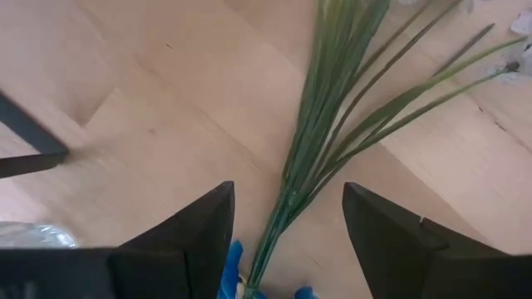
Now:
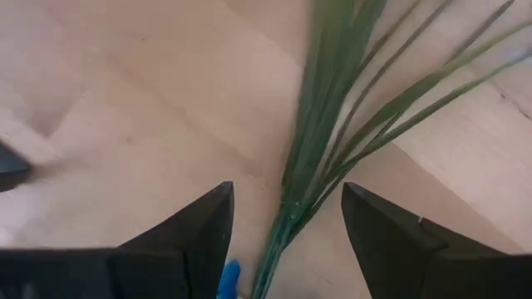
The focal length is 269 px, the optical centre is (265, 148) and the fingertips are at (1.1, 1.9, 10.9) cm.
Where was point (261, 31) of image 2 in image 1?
[268, 41]
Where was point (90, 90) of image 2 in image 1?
[120, 86]
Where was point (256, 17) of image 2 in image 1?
[265, 28]
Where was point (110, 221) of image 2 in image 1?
[131, 203]
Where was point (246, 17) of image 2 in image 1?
[256, 26]
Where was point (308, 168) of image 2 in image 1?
[306, 163]
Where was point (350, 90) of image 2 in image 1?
[346, 95]
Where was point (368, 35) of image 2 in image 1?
[364, 49]
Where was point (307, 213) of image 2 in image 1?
[303, 202]
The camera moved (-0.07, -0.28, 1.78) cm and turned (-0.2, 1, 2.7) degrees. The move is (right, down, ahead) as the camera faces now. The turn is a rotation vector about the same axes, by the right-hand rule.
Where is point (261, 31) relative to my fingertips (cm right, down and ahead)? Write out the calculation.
Same point in image 1: (268, 41)
Lens distortion: small
Corrected for the turn = (268, 41) rotated by (0.2, -1, -2.7) degrees = (258, 40)
Parallax in y = 40 − 31 = 9 px, too small to triangulate
Depth by eye ≈ 11.1 cm
Right of the camera = (x − centre x) × depth / focal length = (261 − 265) × 11.1 / 269 = -0.2 cm
Down from the camera = (y − centre y) × depth / focal length = (31 − 148) × 11.1 / 269 = -4.8 cm
From the fingertips = (right, down, depth) − fingertips = (-0.2, -4.8, 11.1) − (1.1, 1.9, 10.9) = (-1.3, -6.7, 0.2) cm
Between the fingers? no
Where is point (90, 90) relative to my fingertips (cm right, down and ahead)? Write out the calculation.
Same point in image 1: (120, 86)
Lens distortion: small
Corrected for the turn = (120, 86) rotated by (0.2, -1, -2.7) degrees = (111, 91)
Parallax in x = 111 − 90 = 21 px
Pixels from centre = 111 − 265 = -154 px
Depth = (focal length × move right − pixels from centre × move ahead) / parallax = (269 × (-0.07) − (-154) × 1.78) / 21 = (-18.83 − (-274.12)) / 21 = 255.29 / 21 = 12.2 cm
Right of the camera = (x − centre x) × depth / focal length = (90 − 265) × 12.2 / 269 = -7.9 cm
Down from the camera = (y − centre y) × depth / focal length = (90 − 148) × 12.2 / 269 = -2.6 cm
From the fingertips = (right, down, depth) − fingertips = (-7.9, -2.6, 12.2) − (1.1, 1.9, 10.9) = (-9.0, -4.5, 1.3) cm
Between the fingers? no
